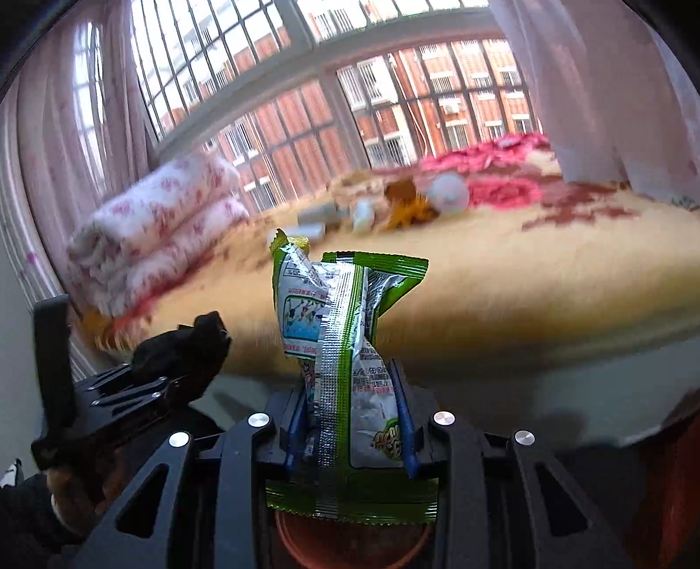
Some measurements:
Q1. Which is further into the scene, the spot at (344, 370) or the sock at (183, 350)?
A1. The sock at (183, 350)

Q2. Which is further into the scene, the spot at (281, 161) or the spot at (361, 457)?
A2. The spot at (281, 161)

Q3. Which is further into the scene, the spot at (420, 350) or the spot at (297, 451)?
A3. The spot at (420, 350)

Q4. What's the z-distance of the spot at (398, 425) from the camera (metres)?
A4. 0.083 m

Q5. Find the depth of the spot at (367, 392). In metres, please.
A5. 0.089 m

Q6. Give the 3D distance separating the spot at (281, 161) and the spot at (367, 392). In metres, please.
A6. 1.087 m

